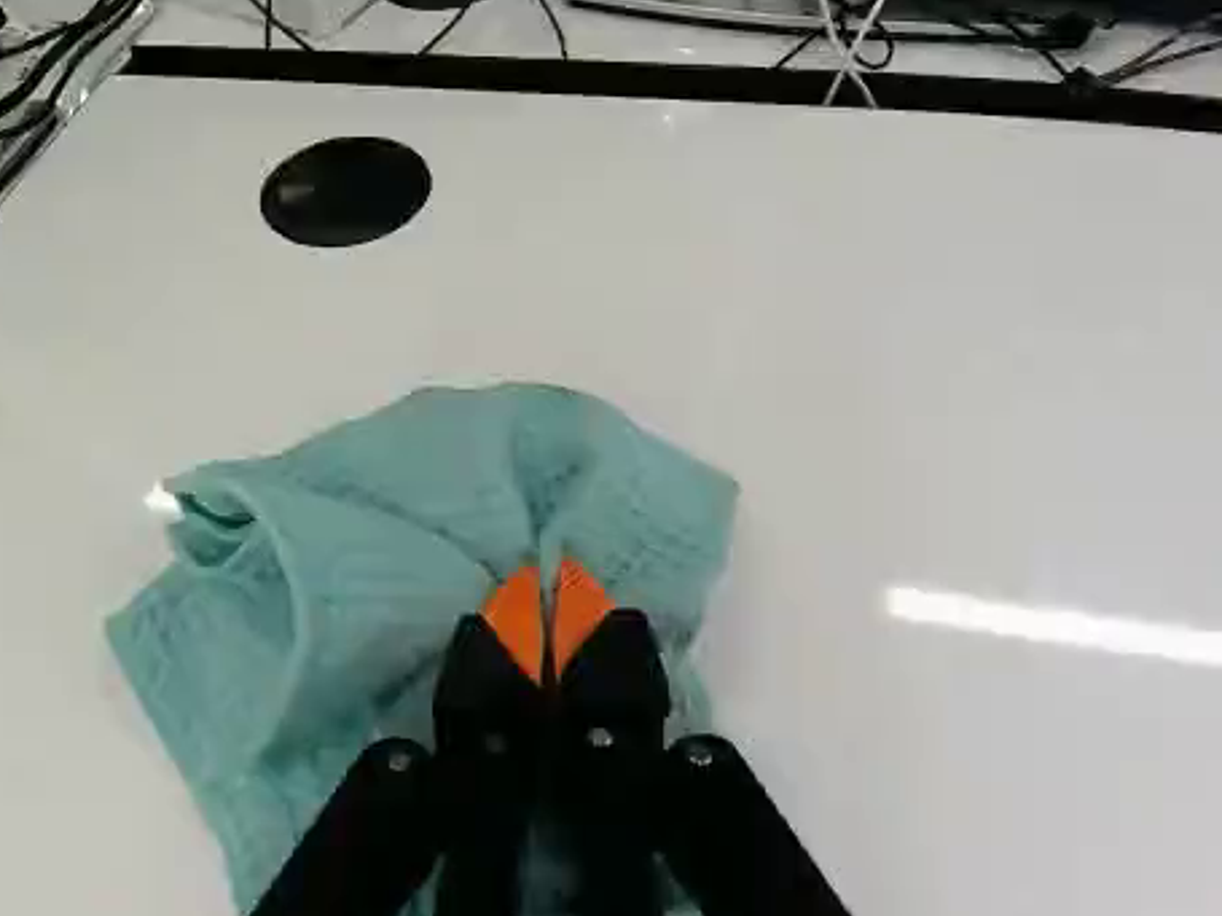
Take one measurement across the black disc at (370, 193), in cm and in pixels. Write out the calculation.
True size: about 8.8 cm
Edge pixels: (261, 193), (431, 193)
Apparent size = 431 - 261 = 170 px
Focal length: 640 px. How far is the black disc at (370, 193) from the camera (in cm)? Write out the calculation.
Depth = focal length * true size / apparent size = 640 * 8.8 / 170 = 33.1 cm
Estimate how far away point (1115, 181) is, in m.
0.315
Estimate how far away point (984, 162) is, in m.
0.323
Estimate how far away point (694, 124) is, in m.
0.346
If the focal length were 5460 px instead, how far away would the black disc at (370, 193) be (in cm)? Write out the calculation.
Depth = focal length * true size / apparent size = 5460 * 8.8 / 170 = 282.6 cm
